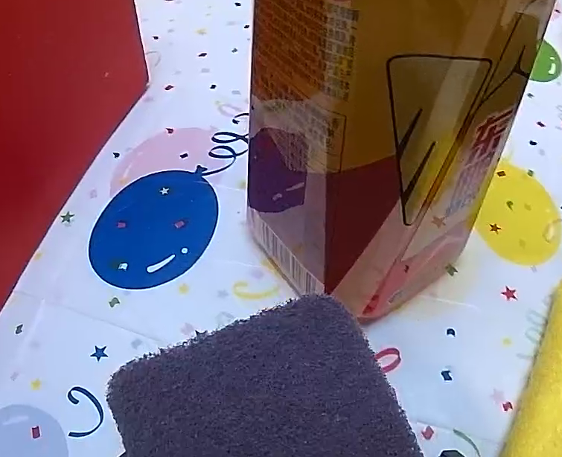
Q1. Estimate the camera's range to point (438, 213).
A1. 13.9 centimetres.

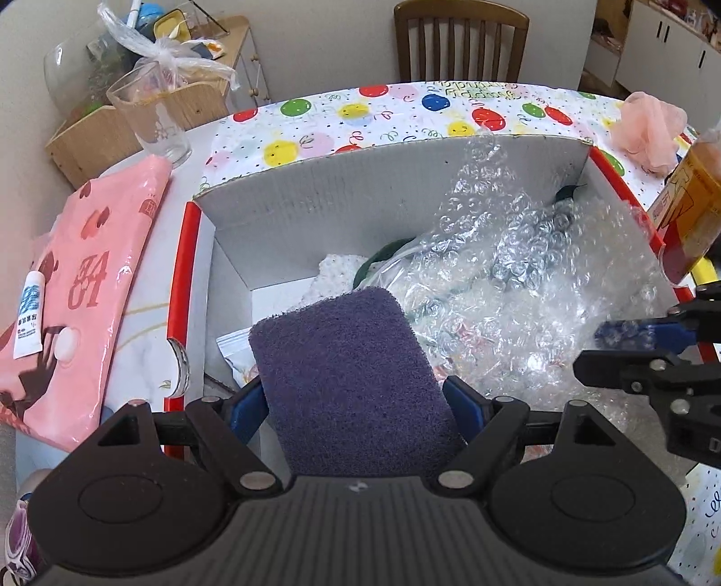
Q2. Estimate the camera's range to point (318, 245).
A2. 23.5 centimetres.

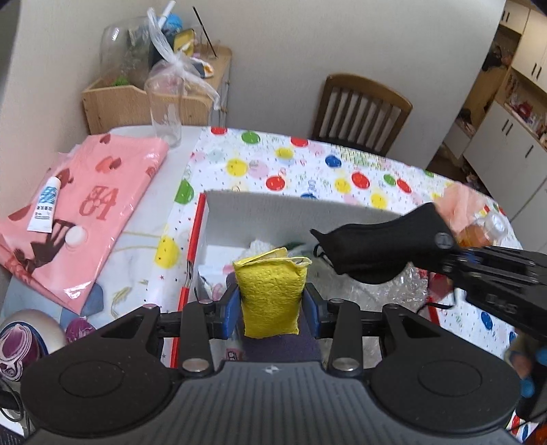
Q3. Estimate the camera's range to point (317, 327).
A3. 9.8 centimetres.

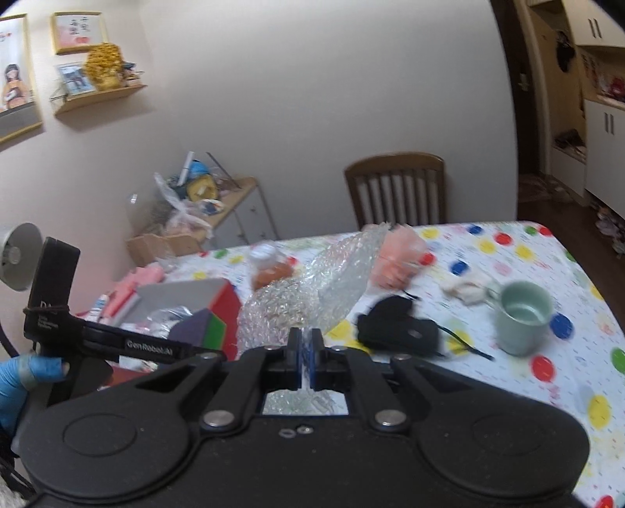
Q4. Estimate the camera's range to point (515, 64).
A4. 168.2 centimetres.

